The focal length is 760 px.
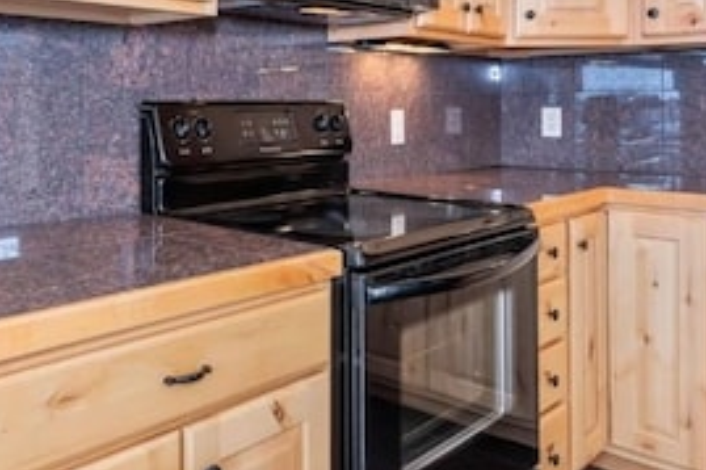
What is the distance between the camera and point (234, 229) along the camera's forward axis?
1568 mm

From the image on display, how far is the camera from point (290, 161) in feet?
6.76

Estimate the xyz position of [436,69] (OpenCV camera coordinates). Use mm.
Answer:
(292, -609, 2817)

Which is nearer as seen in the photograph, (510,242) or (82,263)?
(82,263)

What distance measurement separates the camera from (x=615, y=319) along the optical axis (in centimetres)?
263

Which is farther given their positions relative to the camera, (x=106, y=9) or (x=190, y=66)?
(x=190, y=66)

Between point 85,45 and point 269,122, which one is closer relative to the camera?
point 85,45

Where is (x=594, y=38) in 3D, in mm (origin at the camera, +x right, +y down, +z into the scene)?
(791, -677, 2697)

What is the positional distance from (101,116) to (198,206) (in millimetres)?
324

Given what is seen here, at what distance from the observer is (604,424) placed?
268 centimetres

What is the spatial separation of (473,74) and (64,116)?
1.89m

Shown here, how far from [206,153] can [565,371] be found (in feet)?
4.19

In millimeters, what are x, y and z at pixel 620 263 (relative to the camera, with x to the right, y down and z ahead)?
(789, 65, 2592)

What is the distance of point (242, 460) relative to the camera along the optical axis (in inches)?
50.6

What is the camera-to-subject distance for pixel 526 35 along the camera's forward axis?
264cm

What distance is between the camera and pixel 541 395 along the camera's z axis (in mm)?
2343

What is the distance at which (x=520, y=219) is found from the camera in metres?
1.97

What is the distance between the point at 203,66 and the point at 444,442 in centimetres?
102

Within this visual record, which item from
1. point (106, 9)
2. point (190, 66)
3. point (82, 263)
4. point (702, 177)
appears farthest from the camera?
point (702, 177)

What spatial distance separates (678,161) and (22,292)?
2.55 metres

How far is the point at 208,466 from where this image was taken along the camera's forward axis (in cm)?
122

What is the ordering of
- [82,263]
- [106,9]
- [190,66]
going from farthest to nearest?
[190,66] > [106,9] > [82,263]

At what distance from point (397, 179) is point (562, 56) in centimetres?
98
